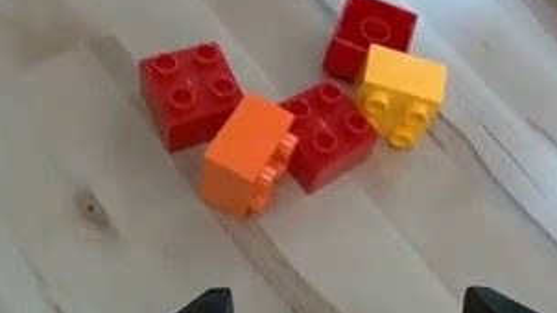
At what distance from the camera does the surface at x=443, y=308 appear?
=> 220 mm.
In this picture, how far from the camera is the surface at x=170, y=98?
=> 223 mm.
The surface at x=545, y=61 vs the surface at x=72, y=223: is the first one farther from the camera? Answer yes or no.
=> Yes.
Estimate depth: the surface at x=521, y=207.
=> 250 mm.
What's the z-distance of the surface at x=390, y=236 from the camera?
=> 233 mm.
